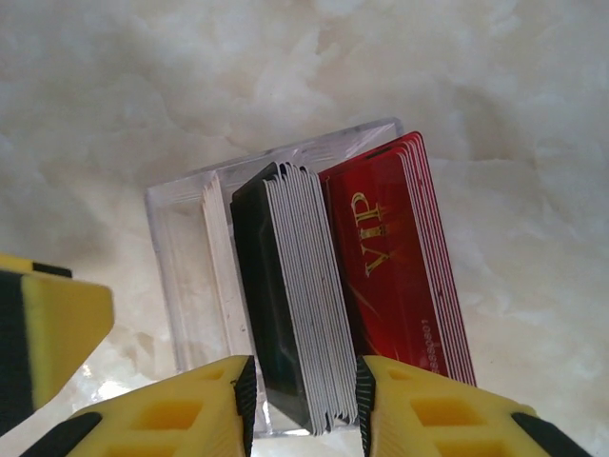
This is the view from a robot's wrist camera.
> distance camera the surface at (559, 120)
Use mm.
Close to 184 millimeters.
> Judging from the image, how far is the surface at (590, 404) from the surface at (559, 120)? Use mm.
Approximately 139 millimeters.
> Check whether the surface at (288, 428) lies at a greater depth than the surface at (381, 91).
No.
